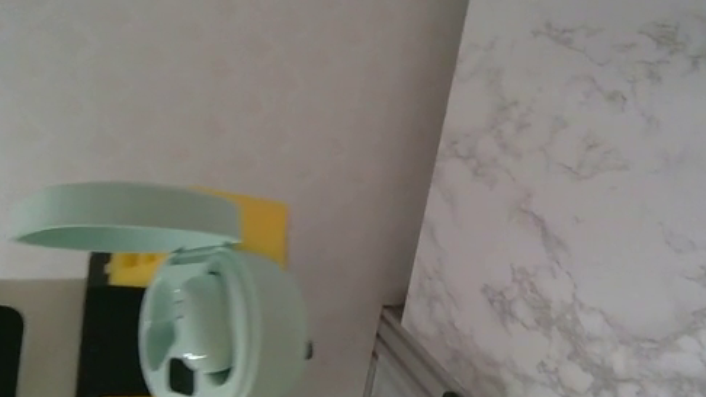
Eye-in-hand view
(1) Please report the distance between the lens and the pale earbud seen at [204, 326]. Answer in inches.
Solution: 4.6
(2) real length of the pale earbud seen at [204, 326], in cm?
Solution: 2.0
